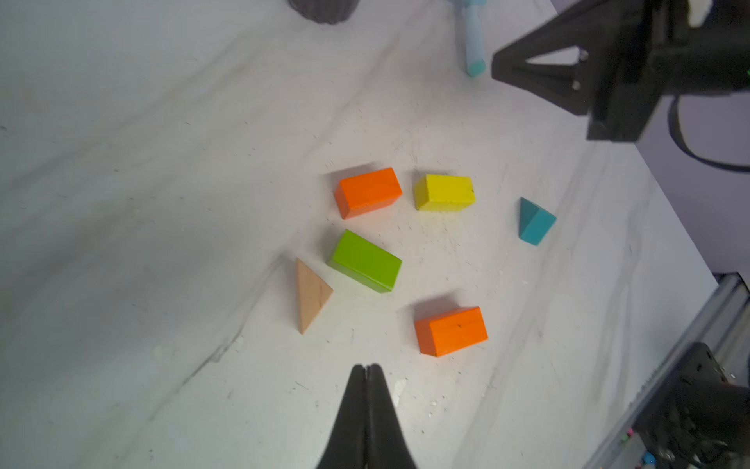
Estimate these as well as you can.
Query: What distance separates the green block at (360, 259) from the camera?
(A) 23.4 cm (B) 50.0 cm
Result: A
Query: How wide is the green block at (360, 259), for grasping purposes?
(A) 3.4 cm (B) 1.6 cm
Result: A
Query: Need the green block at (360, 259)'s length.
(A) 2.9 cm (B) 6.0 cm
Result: B
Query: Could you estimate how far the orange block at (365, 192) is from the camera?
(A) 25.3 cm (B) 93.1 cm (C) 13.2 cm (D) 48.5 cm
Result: A
